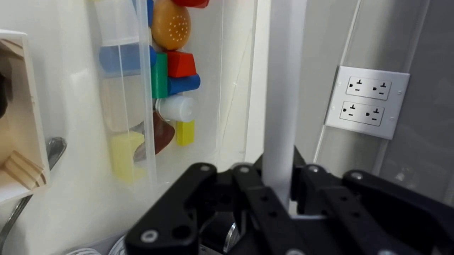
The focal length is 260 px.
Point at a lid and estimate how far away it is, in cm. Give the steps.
Position in the image: (283, 89)
Edge pixels: (266, 102), (298, 104)
Size in pixels = sqrt((298 - 266)**2 + (104 - 102)**2) = 32 px
Physical size ~ 1.4 cm
Depth = focal length * physical size / size in pixels = 260 * 1.4 / 32 = 11.4 cm
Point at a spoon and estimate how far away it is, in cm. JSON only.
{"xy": [56, 148], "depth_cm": 29.0}
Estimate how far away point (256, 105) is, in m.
0.553
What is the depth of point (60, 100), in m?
0.283
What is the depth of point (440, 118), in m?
0.431
